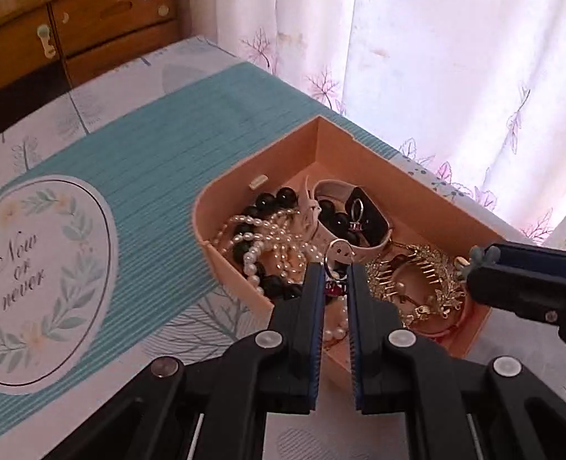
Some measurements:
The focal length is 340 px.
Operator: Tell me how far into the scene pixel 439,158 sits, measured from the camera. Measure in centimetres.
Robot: Maybe 42.9 cm.
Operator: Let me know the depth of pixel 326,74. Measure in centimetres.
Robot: 54.0 cm from the camera.
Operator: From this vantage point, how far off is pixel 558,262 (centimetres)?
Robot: I'd say 10.7 cm.
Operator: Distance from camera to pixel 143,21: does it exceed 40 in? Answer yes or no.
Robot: no
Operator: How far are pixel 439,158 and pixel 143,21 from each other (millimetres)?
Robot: 795 mm
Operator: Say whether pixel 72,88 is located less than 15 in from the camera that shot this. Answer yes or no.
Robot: no
